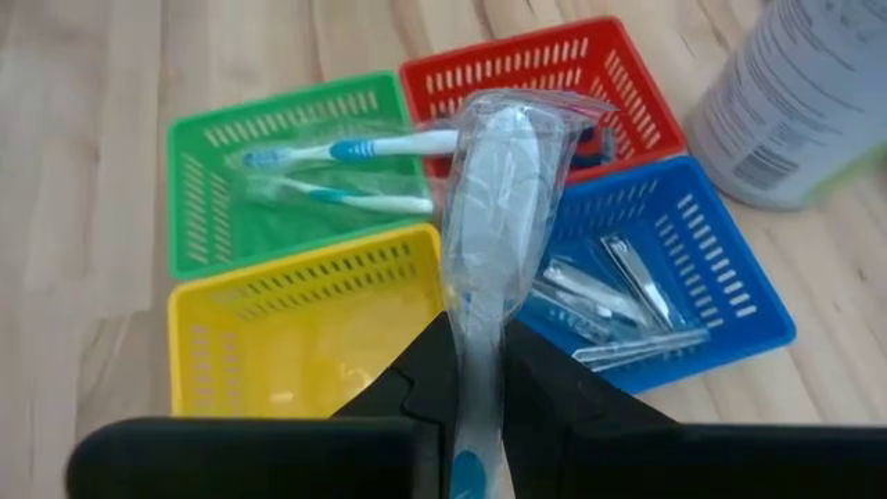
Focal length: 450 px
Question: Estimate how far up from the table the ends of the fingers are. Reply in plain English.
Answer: I'd estimate 177 mm.

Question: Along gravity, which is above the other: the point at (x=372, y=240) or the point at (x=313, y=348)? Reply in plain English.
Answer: It's the point at (x=372, y=240).

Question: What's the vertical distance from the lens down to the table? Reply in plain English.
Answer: It's 286 mm up.

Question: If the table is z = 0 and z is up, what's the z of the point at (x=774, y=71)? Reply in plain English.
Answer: It's 91 mm up.

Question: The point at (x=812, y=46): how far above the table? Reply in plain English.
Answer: Its height is 113 mm.

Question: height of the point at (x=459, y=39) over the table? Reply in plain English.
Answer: It's 0 mm up.

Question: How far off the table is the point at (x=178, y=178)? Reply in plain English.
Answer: It's 55 mm up.

